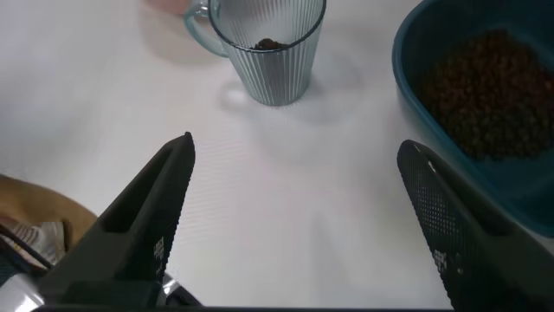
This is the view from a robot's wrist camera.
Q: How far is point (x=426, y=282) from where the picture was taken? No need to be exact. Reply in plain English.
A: I'd estimate 0.25 meters.
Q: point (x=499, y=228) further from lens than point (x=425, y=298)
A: nope
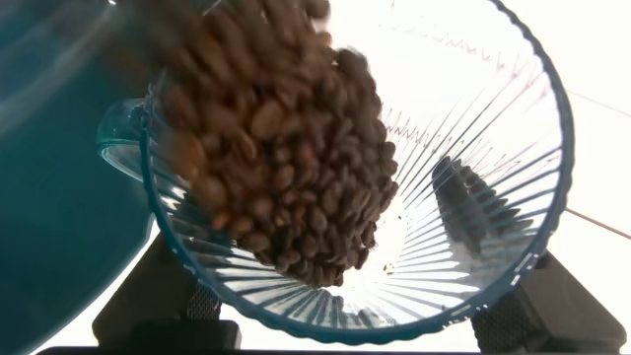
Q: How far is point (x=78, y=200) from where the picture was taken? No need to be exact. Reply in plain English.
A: I'd estimate 0.14 meters.
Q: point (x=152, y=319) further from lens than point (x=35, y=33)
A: nope
